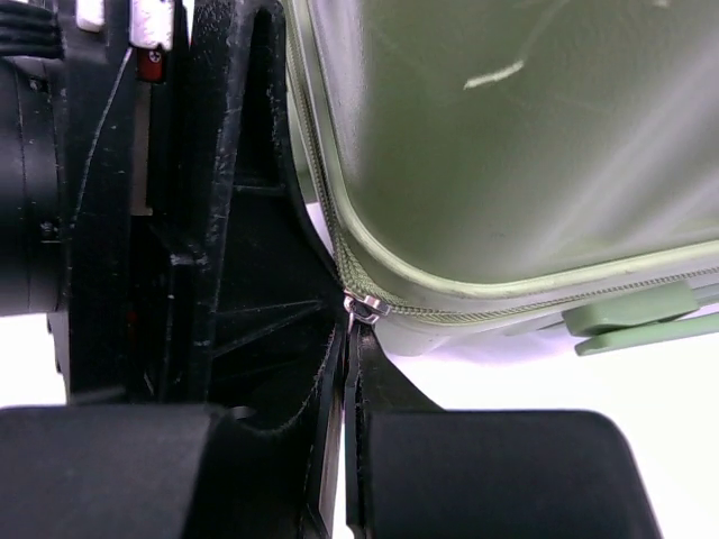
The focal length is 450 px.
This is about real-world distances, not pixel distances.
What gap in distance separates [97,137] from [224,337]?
47 millimetres

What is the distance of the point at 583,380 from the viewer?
0.243 m

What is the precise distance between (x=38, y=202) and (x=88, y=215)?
1.0 centimetres

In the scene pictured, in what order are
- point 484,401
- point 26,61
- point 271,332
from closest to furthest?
point 26,61, point 271,332, point 484,401

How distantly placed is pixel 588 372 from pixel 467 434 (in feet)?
0.812

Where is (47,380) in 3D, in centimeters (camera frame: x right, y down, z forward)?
(-17.2, 6.0, 24.0)

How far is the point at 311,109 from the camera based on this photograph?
102 mm

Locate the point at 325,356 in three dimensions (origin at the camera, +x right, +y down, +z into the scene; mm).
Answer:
(-9, 21, 110)

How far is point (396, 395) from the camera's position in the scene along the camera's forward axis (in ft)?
0.274

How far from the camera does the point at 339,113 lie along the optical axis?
0.330 ft

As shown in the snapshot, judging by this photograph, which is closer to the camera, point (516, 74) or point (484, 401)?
point (516, 74)

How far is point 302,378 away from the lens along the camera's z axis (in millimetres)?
94

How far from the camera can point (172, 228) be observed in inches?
3.52

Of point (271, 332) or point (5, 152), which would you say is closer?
point (5, 152)

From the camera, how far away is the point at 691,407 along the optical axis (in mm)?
238

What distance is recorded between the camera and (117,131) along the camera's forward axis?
3.03 inches

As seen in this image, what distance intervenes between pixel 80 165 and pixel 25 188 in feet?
0.040

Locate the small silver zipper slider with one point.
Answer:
(361, 305)
